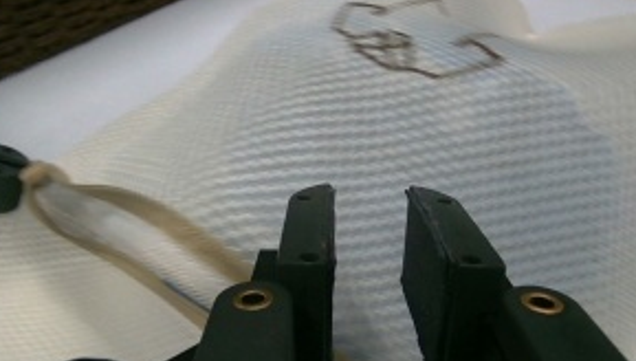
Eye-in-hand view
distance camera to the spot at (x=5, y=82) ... 336 millimeters
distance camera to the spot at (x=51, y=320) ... 194 millimeters
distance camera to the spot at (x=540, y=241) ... 151 millimeters
